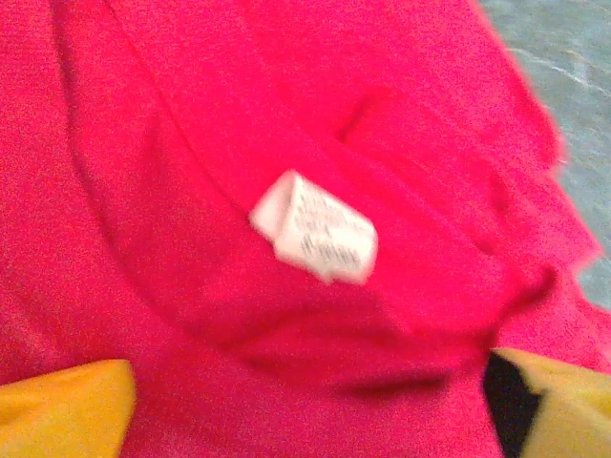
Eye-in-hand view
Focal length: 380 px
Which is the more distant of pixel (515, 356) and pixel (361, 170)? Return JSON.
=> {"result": "pixel (361, 170)"}
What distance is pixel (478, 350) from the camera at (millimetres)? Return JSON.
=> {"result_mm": 118}
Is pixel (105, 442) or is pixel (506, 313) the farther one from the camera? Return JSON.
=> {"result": "pixel (506, 313)"}
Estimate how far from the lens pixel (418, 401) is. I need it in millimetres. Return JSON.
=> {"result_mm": 112}
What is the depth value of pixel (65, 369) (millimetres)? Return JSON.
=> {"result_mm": 86}
